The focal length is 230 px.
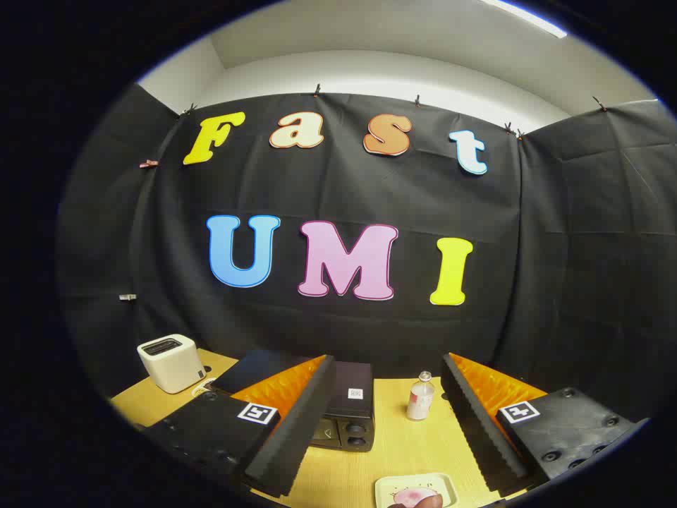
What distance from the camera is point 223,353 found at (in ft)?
2.760

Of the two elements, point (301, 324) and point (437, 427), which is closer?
point (437, 427)

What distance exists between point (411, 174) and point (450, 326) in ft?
2.370

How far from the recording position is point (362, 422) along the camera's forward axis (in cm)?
29.0

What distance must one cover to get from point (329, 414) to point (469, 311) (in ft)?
2.468

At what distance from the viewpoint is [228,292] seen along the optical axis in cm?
84.8

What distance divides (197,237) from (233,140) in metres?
0.511

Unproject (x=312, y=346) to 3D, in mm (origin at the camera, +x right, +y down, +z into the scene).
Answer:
(-114, 404, 826)

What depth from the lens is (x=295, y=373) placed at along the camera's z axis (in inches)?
4.57

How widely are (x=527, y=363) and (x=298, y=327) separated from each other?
99.7 cm

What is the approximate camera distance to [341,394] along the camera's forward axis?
370 mm

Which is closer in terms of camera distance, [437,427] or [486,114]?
[437,427]

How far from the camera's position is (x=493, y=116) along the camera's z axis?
0.846m

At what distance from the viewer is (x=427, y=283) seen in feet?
2.679

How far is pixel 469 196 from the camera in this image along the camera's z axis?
823 mm

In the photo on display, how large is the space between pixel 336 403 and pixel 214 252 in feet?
2.563

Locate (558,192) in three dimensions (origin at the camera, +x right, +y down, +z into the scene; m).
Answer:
(0.907, -0.327, 0.616)

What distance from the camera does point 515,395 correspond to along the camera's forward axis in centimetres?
5.9

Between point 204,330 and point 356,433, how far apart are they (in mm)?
838

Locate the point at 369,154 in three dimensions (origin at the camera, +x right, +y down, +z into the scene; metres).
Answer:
(0.103, -0.458, 0.840)
